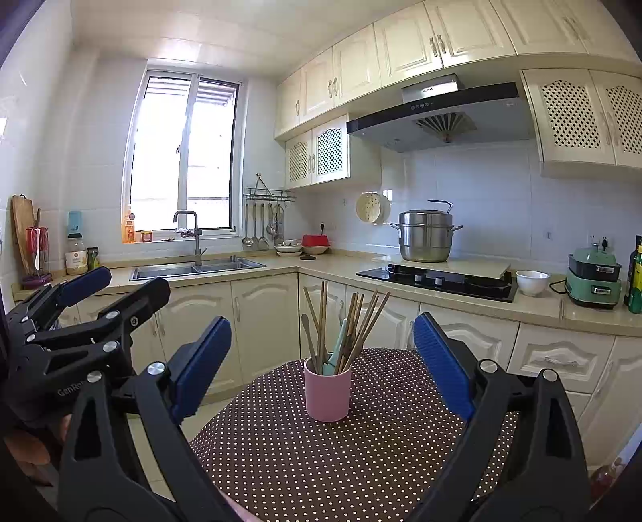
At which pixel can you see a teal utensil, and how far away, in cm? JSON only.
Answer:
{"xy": [336, 353], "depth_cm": 41.7}

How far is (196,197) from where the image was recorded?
159.3 cm

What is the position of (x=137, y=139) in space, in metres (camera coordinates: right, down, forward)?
(-1.290, -0.772, 1.234)

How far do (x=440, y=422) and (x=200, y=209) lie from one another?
70.70 inches

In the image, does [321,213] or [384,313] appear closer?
[384,313]

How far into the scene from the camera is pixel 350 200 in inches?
71.03

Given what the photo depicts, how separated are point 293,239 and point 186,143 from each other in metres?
1.162

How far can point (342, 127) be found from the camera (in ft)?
4.718

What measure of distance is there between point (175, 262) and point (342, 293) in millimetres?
1092

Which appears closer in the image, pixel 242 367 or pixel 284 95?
pixel 242 367

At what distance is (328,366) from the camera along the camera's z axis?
0.409 metres

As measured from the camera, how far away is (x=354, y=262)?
1581 millimetres

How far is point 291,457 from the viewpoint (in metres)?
0.279

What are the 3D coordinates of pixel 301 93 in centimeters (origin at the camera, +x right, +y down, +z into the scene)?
(-16.4, -117.6, 159.2)

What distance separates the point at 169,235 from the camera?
144.7 cm

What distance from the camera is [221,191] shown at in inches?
67.73

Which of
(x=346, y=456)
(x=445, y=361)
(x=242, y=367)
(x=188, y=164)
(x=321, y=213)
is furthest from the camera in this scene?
(x=321, y=213)

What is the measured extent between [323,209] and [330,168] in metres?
0.500
